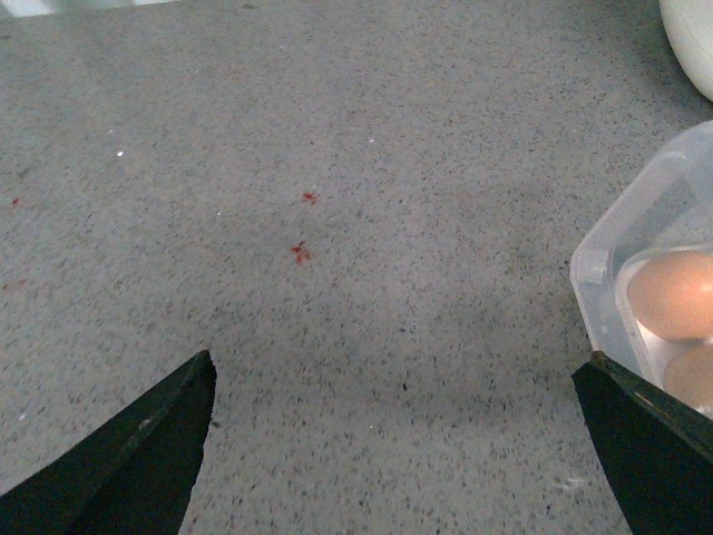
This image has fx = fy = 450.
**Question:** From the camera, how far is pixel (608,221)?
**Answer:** Roughly 19.5 centimetres from the viewpoint.

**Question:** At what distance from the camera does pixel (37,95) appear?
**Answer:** 43.9 centimetres.

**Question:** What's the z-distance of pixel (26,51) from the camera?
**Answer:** About 48.8 centimetres.

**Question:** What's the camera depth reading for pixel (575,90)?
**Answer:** Estimated at 34.8 centimetres.

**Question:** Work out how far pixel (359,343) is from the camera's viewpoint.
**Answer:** 25.9 centimetres, roughly.

